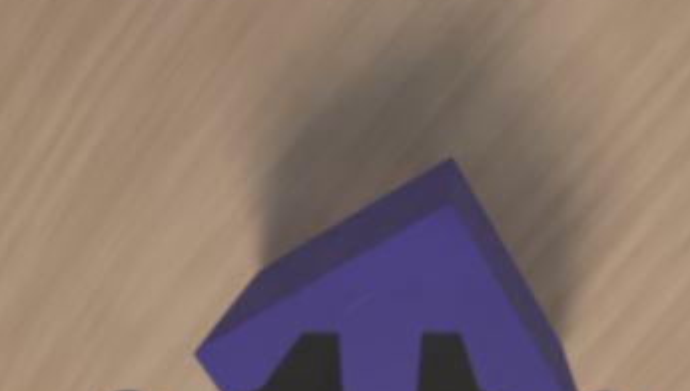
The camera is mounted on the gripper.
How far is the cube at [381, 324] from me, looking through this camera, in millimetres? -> 153
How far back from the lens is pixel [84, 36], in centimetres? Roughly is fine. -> 21
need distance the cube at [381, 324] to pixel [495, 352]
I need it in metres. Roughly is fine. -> 0.02
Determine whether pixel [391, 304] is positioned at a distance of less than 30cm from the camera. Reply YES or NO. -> YES
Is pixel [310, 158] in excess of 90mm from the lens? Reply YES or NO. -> YES
